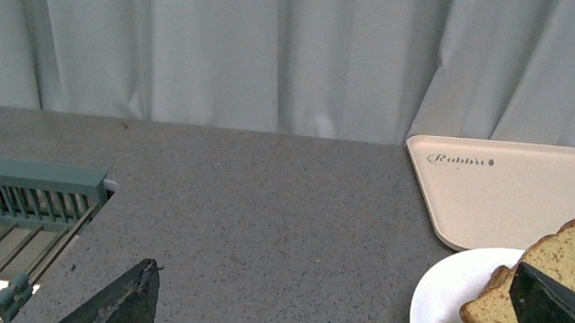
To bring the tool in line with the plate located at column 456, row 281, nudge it right.
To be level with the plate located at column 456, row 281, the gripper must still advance 21.5 cm.
